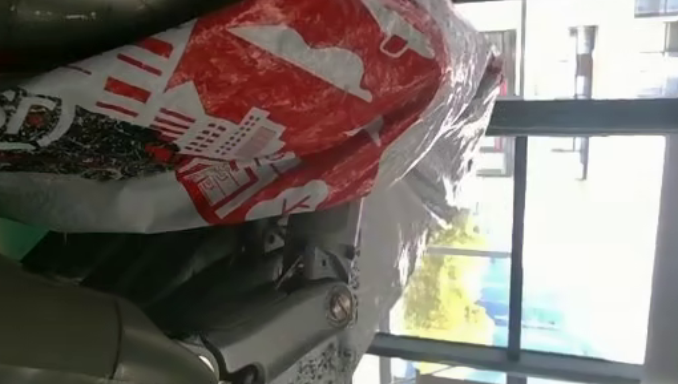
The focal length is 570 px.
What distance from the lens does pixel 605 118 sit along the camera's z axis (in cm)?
213.7

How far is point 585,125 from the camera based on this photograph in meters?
2.168

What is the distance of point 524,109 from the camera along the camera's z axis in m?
2.248

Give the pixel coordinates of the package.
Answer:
[273, 114]

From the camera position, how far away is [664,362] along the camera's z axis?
2.107 metres

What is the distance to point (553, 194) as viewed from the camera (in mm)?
2379

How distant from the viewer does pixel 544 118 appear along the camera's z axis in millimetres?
2223
